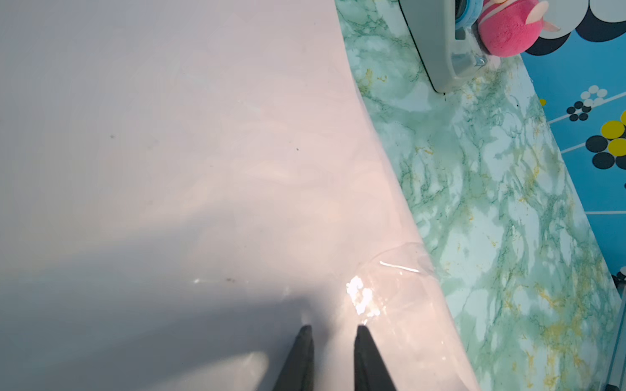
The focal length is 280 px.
Between point <11, 158> and point <556, 144>, which is at greater depth? Answer in a sentence.
Point <556, 144> sits farther back.
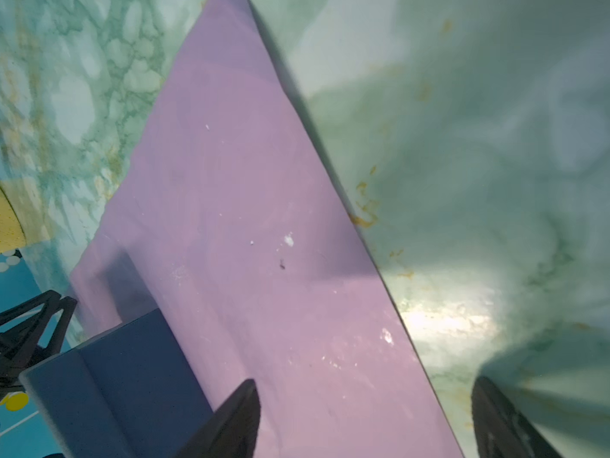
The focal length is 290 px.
Between point <332, 392> and point <106, 16>, which is at greater depth? Answer in a sentence.
Point <106, 16> sits farther back.
